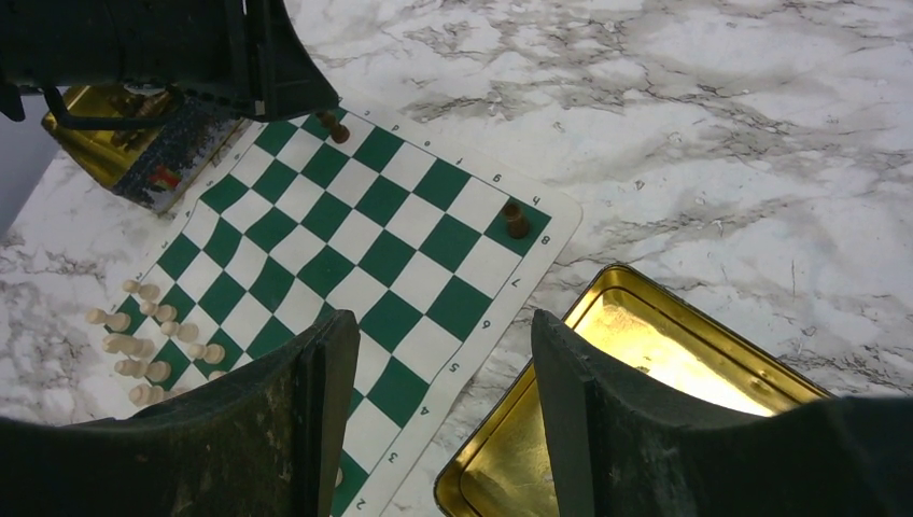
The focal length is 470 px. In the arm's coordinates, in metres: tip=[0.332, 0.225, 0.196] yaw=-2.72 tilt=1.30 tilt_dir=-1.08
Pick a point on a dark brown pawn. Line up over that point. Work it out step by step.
Dark brown pawn: pixel (518, 223)
Spot straight below the gripper: (513, 382)
Offset right in the image ≈ 0.006 m
Offset up in the image ≈ 0.113 m
Image right, in the arm's axes = (cos(yaw), sin(yaw)) = (cos(-2.72), sin(-2.72)) = (-0.912, -0.409)
Image up, in the arm's axes = (-sin(yaw), cos(yaw)) = (0.409, -0.912)
Move = offset right × image right + offset up × image up = 0.006 × (-0.912, -0.409) + 0.113 × (0.409, -0.912) = (0.041, -0.106) m
New position = tip + move = (0.332, 0.225) + (0.041, -0.106) = (0.373, 0.119) m
Distance to move = √(0.041² + (-0.106)²) = 0.114 m
Lined up before the move (within 0.02 m)? 0.114 ≥ 0.02, so no
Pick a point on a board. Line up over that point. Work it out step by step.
Board: pixel (356, 225)
Spot straight below the gripper: (513, 382)
Offset right in the image ≈ -0.131 m
Offset up in the image ≈ 0.142 m
Image right, in the arm's axes = (cos(yaw), sin(yaw)) = (cos(-2.72), sin(-2.72)) = (-0.912, -0.409)
Image up, in the arm's axes = (-sin(yaw), cos(yaw)) = (0.409, -0.912)
Move = offset right × image right + offset up × image up = -0.131 × (-0.912, -0.409) + 0.142 × (0.409, -0.912) = (0.178, -0.076) m
New position = tip + move = (0.332, 0.225) + (0.178, -0.076) = (0.510, 0.149) m
Distance to move = √(0.178² + (-0.076)²) = 0.194 m
Lined up before the move (within 0.02 m)? 0.194 ≥ 0.02, so no
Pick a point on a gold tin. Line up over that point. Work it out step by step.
Gold tin: pixel (629, 317)
Spot straight below the gripper: (513, 382)
Offset right in the image ≈ 0.070 m
Offset up in the image ≈ 0.045 m
Image right, in the arm's axes = (cos(yaw), sin(yaw)) = (cos(-2.72), sin(-2.72)) = (-0.912, -0.409)
Image up, in the arm's axes = (-sin(yaw), cos(yaw)) = (0.409, -0.912)
Move = offset right × image right + offset up × image up = 0.070 × (-0.912, -0.409) + 0.045 × (0.409, -0.912) = (-0.045, -0.070) m
New position = tip + move = (0.332, 0.225) + (-0.045, -0.070) = (0.287, 0.155) m
Distance to move = √((-0.045)² + (-0.070)²) = 0.083 m
Lined up before the move (within 0.02 m)? 0.083 ≥ 0.02, so no
